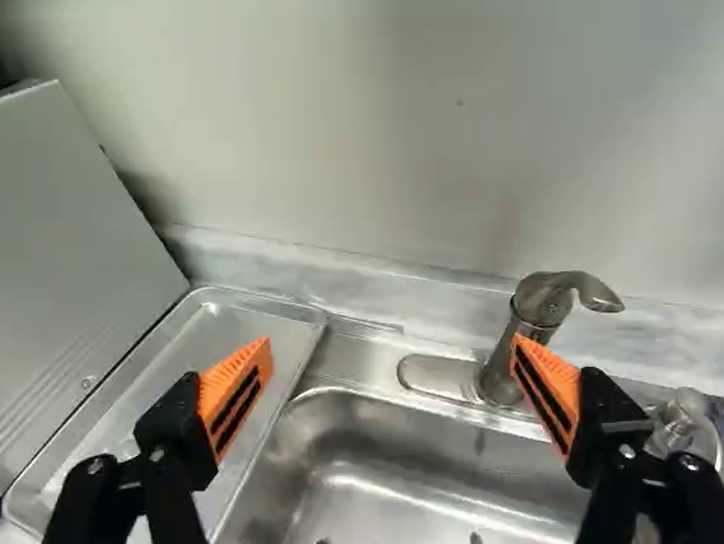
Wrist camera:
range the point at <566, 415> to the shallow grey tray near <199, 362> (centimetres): 45
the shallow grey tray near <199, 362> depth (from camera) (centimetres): 44
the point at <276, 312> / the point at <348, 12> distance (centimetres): 38
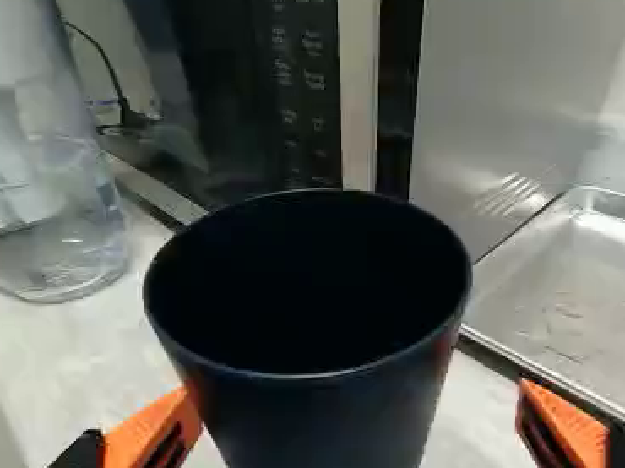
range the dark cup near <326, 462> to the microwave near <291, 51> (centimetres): 19
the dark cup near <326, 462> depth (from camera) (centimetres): 9
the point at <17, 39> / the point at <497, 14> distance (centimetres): 30
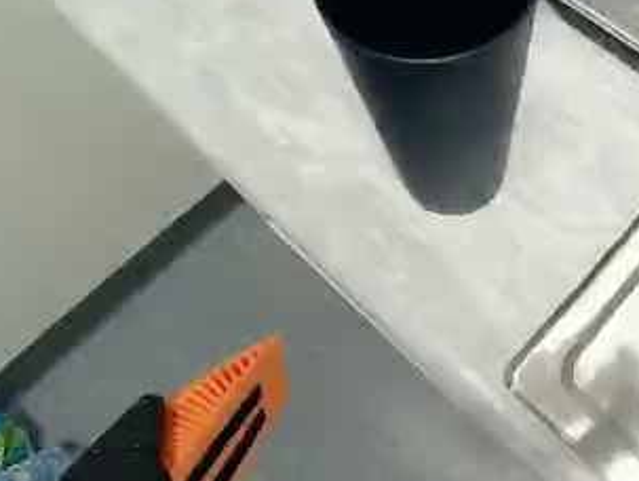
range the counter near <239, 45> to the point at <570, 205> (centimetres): 28
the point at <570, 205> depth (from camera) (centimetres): 30
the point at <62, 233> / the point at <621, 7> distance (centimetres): 105
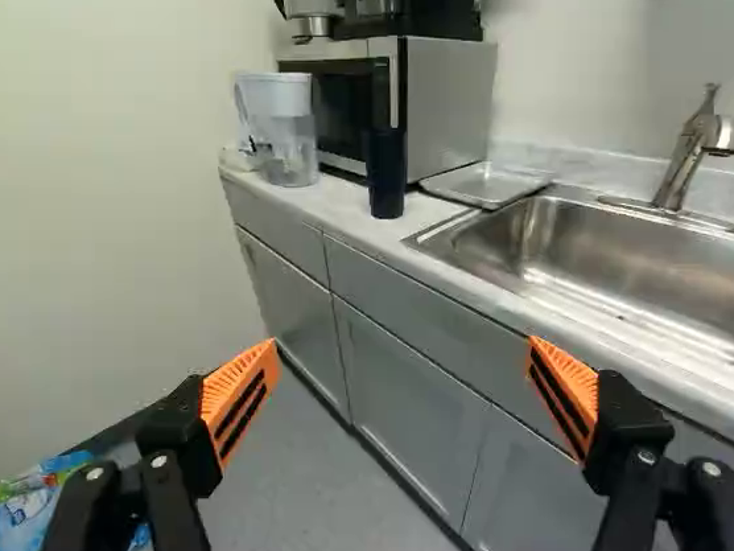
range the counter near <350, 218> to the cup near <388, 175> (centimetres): 13
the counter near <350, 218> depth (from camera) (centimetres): 67
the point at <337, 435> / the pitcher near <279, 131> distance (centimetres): 96
